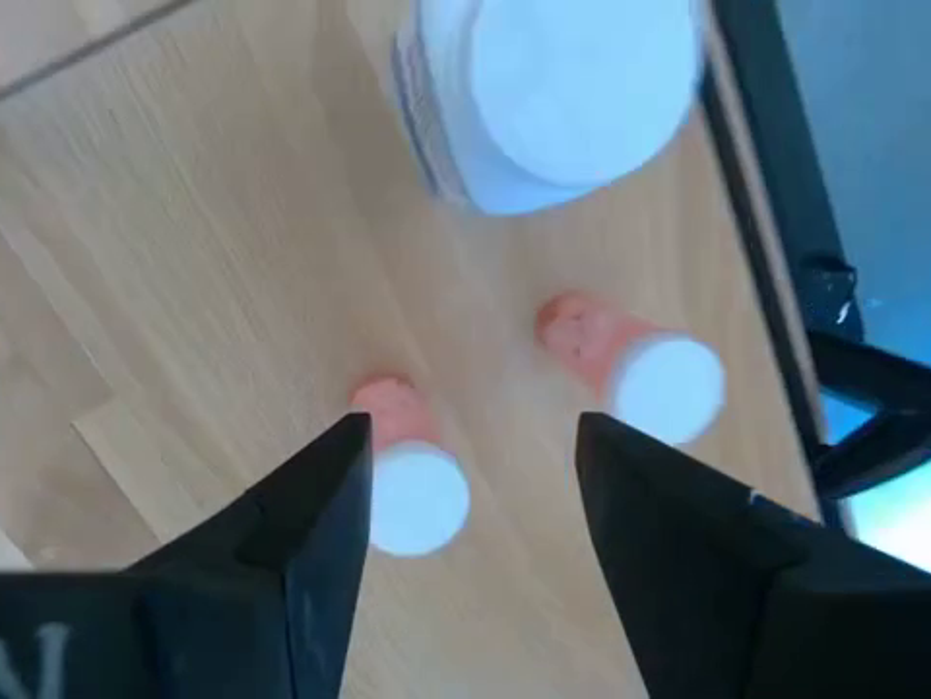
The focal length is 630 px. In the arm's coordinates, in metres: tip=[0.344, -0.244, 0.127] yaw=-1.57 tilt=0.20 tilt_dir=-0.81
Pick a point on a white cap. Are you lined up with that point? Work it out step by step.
White cap: at (419, 494)
Going straight down, the gripper lands at: (401, 345)
Offset right in the image ≈ -0.004 m
Offset up in the image ≈ -0.021 m
Image right, in the arm's axes = (cos(yaw), sin(yaw)) = (cos(-1.57), sin(-1.57)) = (0.001, -1.000)
Image up, in the arm's axes = (-sin(yaw), cos(yaw)) = (1.000, 0.001)
Move = offset right · image right + offset up · image up = -0.004 · (0.001, -1.000) + (-0.021) · (1.000, 0.001) = (-0.021, 0.004) m
Goal = tip + move = (0.344, -0.244) + (-0.021, 0.004) = (0.323, -0.240) m
Distance to move = √((-0.021)² + 0.004²) = 0.021 m
Lined up (within 0.02 m)? 0.021 ≥ 0.02, so no
